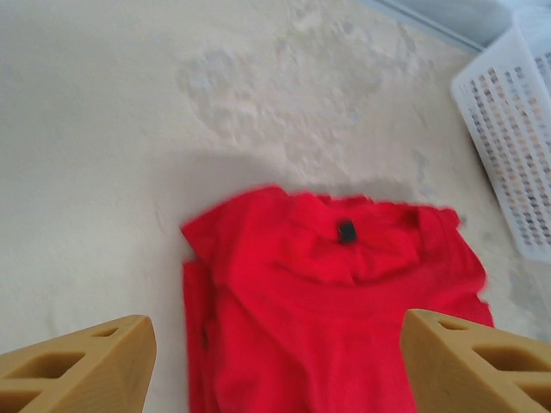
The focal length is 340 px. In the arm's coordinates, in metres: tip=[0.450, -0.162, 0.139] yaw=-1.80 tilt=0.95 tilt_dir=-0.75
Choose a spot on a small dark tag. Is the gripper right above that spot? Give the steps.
Small dark tag: at (345, 231)
Going straight down, the gripper lands at: (153, 321)
Gap right in the image: about 0.126 m
Gap up in the image: about 0.065 m
Image right, in the arm's axes = (cos(yaw), sin(yaw)) = (cos(-1.80), sin(-1.80)) = (-0.227, -0.974)
Image up, in the arm's axes = (-sin(yaw), cos(yaw)) = (0.974, -0.227)
Move = gap right * image right + gap up * image up = 0.126 * (-0.227, -0.974) + 0.065 * (0.974, -0.227) = (0.035, -0.137) m
Target = tip + move = (0.450, -0.162) + (0.035, -0.137) = (0.485, -0.299) m
Length of the move = sqrt(0.035^2 + (-0.137)^2) = 0.141 m
Lined up (within 0.02 m)? 0.141 >= 0.02, so no
